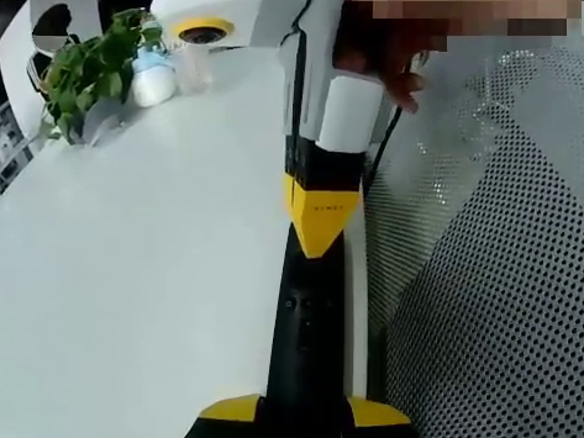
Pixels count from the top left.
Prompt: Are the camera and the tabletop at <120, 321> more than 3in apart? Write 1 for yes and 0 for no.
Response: 1

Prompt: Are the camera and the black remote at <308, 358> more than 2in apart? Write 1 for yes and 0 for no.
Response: 1

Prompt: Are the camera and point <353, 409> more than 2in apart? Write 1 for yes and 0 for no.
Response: 1

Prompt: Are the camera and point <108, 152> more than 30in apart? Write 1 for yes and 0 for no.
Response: 0

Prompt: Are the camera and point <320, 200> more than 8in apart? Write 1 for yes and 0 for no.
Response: 0

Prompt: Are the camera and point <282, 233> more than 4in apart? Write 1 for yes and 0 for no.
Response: 1

